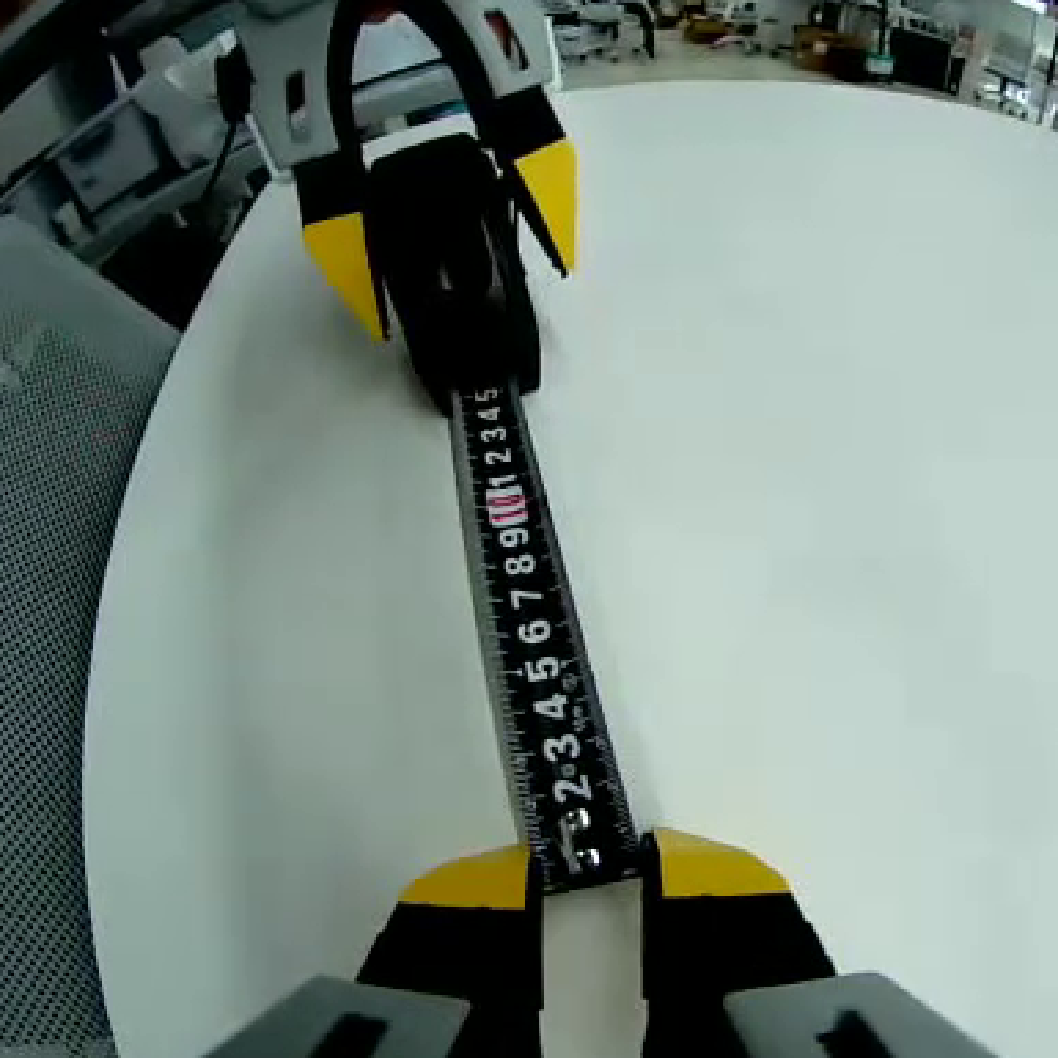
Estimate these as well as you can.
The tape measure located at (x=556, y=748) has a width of 2.4 centimeters.
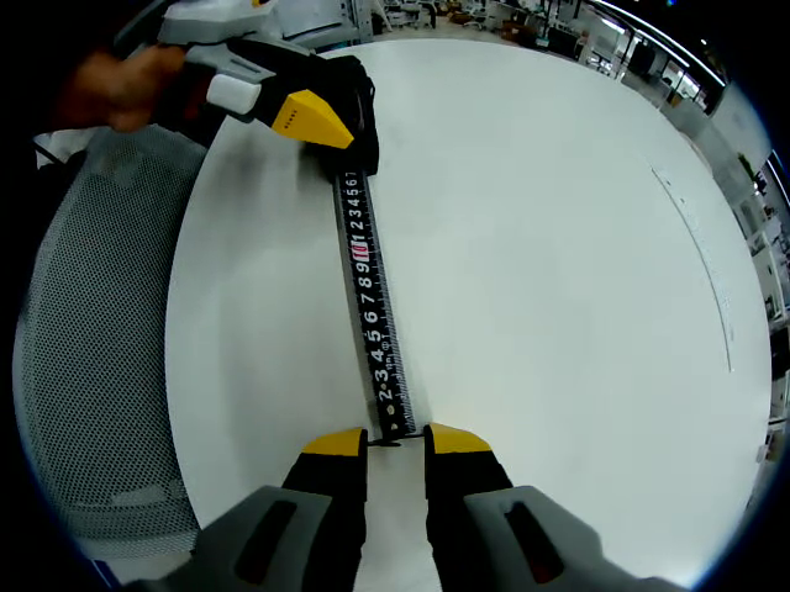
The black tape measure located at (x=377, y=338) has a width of 1.8 centimeters.
